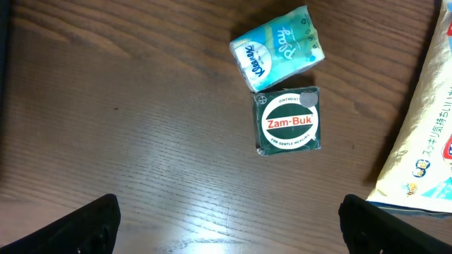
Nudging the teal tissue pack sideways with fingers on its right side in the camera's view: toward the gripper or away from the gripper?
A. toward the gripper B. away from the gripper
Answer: A. toward the gripper
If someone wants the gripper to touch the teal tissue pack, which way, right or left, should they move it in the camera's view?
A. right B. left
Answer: A. right
